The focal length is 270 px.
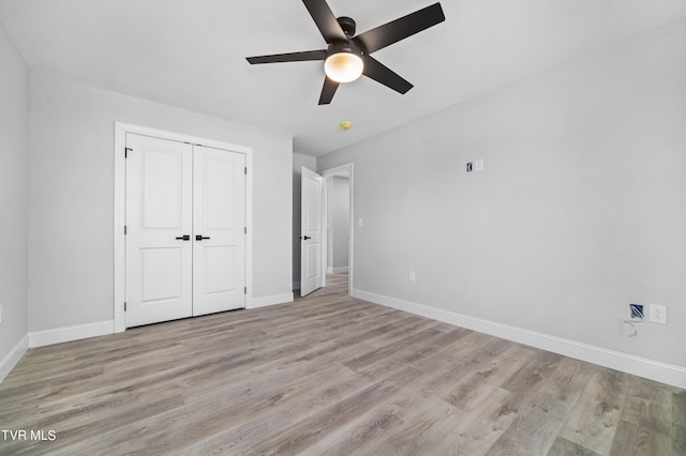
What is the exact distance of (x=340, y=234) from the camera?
24.3ft

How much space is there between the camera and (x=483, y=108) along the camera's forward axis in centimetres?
302

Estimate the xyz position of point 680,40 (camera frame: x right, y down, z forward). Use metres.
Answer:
(2.42, -1.35, 1.97)

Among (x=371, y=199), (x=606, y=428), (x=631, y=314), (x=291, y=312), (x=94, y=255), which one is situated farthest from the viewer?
(x=371, y=199)

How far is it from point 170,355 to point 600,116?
4.18 m

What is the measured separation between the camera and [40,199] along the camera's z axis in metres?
2.62

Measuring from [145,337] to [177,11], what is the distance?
114 inches

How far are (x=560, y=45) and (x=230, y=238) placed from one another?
13.1ft

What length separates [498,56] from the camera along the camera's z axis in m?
2.36

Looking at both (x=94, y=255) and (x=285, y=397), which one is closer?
(x=285, y=397)

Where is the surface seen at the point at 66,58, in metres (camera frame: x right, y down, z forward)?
(-2.39, -1.47, 2.38)

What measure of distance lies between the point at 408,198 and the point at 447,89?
1.41m

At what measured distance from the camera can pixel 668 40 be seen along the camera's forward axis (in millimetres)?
2016

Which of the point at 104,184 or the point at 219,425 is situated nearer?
the point at 219,425

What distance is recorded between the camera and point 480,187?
3.05m

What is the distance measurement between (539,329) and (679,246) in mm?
1166

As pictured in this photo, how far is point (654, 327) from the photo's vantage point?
6.69 ft

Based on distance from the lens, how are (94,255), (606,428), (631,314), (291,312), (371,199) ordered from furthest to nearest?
(371,199)
(291,312)
(94,255)
(631,314)
(606,428)

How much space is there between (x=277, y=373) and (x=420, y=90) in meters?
3.00

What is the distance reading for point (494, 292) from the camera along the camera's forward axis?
2.91 m

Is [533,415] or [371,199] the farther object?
[371,199]

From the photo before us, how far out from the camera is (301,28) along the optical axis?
6.57 feet

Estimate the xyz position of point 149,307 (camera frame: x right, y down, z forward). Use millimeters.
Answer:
(-2228, 919, 3166)
